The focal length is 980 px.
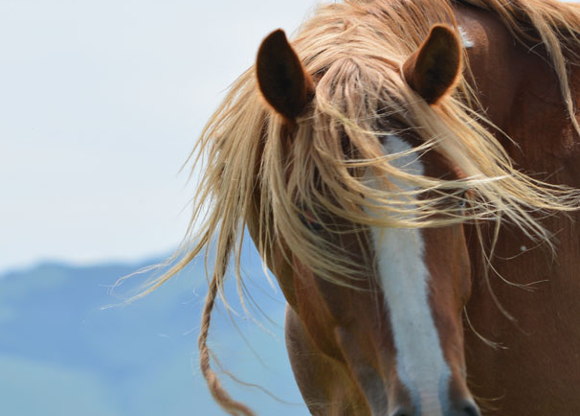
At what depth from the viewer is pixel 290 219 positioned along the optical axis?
2762mm

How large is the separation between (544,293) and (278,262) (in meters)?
0.81

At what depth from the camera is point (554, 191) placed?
3.07 metres

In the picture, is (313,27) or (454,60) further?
(313,27)

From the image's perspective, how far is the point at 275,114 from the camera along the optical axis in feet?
9.58

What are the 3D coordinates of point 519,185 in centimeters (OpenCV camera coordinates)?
(67, -7, 287)

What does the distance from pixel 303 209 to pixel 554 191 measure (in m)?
0.85

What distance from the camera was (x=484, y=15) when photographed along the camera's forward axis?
3429 mm

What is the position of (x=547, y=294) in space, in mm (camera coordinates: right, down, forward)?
(782, 263, 2974)

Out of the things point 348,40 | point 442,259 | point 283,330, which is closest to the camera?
point 442,259

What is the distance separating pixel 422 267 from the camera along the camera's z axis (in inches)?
101

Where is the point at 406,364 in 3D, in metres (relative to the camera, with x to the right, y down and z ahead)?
(0.29, 0.39, 2.45)

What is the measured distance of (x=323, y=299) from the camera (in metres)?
2.74

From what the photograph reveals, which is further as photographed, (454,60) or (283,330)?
(283,330)

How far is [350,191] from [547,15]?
1244 mm

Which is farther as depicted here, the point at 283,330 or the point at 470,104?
the point at 283,330

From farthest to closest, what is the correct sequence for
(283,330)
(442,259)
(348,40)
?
(283,330) > (348,40) > (442,259)

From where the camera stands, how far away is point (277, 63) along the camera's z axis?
2808 millimetres

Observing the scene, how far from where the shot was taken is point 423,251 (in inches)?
102

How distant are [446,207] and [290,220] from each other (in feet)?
1.43

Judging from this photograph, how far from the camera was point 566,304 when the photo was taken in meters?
2.96

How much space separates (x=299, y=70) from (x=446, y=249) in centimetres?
67

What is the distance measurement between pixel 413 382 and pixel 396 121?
0.78 metres
